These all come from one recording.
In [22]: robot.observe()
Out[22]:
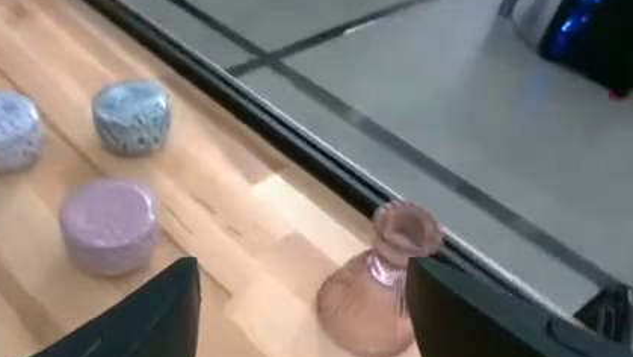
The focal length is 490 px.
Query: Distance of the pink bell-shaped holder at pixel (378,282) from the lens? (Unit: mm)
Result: 291 mm.
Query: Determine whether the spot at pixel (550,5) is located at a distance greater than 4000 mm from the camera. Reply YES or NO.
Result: NO.
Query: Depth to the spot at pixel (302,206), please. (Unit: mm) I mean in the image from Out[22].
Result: 391 mm.
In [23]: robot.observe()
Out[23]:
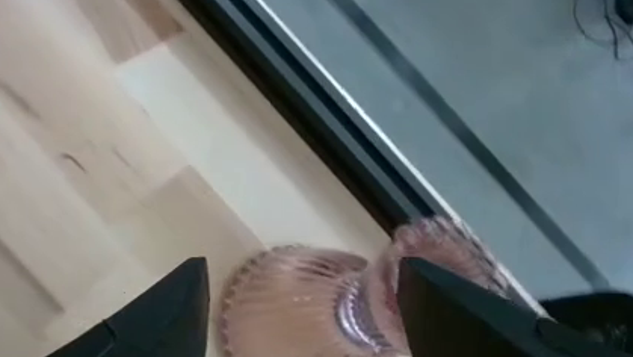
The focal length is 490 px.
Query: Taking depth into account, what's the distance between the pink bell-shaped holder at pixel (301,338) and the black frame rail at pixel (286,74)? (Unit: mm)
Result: 115 mm.
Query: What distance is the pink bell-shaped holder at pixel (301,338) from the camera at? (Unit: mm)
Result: 165 mm.
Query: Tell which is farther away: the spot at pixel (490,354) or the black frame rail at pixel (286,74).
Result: The black frame rail at pixel (286,74).
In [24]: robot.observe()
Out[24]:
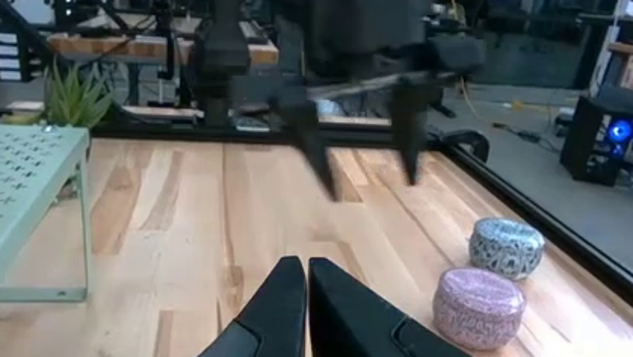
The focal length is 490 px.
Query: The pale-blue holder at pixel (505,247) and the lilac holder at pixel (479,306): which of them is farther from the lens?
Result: The pale-blue holder.
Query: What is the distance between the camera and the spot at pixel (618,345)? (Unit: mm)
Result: 396 mm.
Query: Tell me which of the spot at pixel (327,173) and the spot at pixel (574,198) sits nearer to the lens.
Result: The spot at pixel (327,173).
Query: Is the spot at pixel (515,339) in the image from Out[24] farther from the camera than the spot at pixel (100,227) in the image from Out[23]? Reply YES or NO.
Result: YES.
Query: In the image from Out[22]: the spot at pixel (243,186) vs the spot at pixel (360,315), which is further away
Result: The spot at pixel (243,186).
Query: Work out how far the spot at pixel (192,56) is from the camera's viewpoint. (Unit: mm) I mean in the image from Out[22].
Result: 492 mm.
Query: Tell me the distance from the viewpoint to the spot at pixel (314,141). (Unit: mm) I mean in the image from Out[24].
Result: 352 mm.
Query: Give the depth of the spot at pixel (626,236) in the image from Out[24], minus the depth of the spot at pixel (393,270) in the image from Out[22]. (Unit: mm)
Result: 2328 mm.
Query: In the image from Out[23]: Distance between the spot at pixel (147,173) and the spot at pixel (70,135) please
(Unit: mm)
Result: 33 mm.
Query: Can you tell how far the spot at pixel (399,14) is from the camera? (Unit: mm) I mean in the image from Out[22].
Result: 2615 mm.
